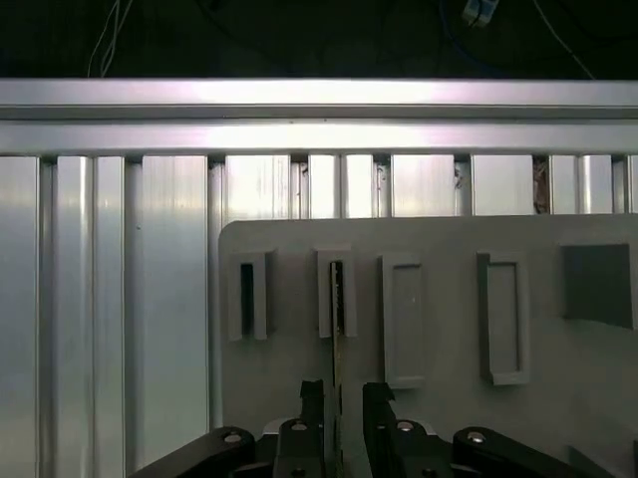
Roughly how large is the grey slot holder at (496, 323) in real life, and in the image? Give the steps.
True size ≈ 5.8 cm
Opposite edges: (502, 253), (506, 385)
Size in the image = √((506 - 502)² + (385 - 253)²) = 132 px
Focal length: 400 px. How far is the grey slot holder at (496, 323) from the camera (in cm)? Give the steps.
Depth = focal length · true size / size in the image = 400 · 5.8 / 132 = 17.6 cm
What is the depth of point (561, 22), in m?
1.048
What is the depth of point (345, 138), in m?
0.192
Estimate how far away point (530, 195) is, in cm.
19.3
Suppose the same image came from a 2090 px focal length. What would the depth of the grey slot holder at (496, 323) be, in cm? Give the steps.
Depth = focal length · true size / size in the image = 2090 · 5.8 / 132 = 91.8 cm
